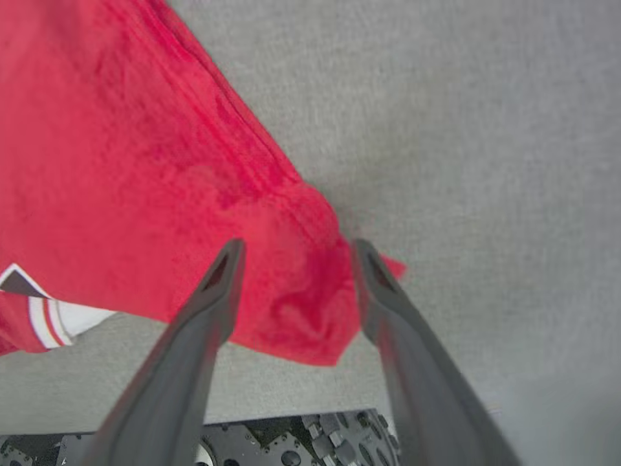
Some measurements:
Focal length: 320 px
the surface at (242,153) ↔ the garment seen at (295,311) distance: 9.0 cm
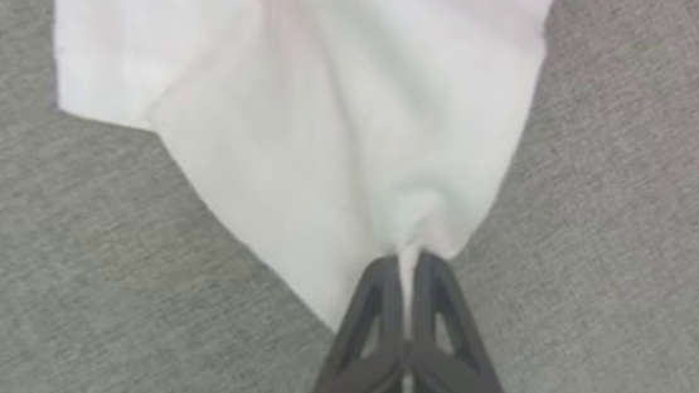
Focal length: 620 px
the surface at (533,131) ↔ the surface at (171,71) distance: 8.9 cm
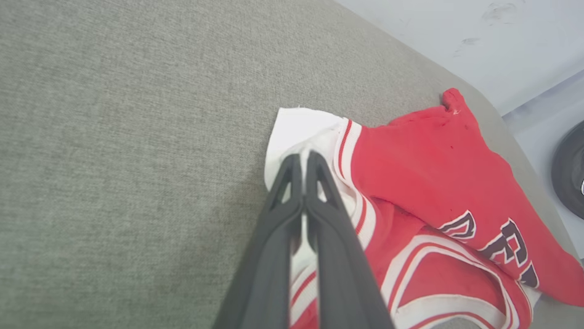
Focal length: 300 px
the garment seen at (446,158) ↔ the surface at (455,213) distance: 8.3 cm
